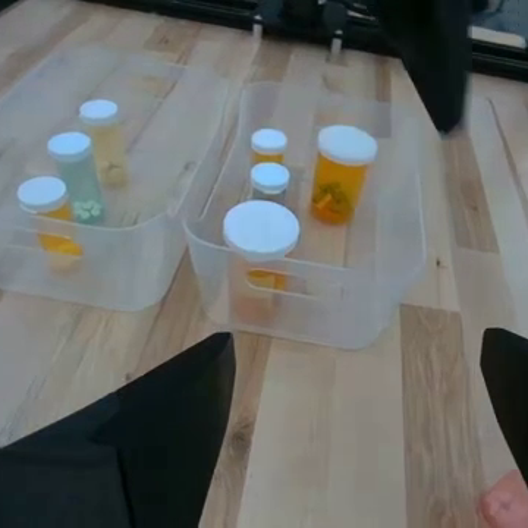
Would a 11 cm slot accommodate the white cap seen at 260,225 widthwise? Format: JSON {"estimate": true}
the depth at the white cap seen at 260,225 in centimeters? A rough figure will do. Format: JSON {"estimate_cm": 28}
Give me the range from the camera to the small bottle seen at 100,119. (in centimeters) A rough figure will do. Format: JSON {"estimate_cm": 34}
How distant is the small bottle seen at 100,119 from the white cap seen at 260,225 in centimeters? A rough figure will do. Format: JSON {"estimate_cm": 16}
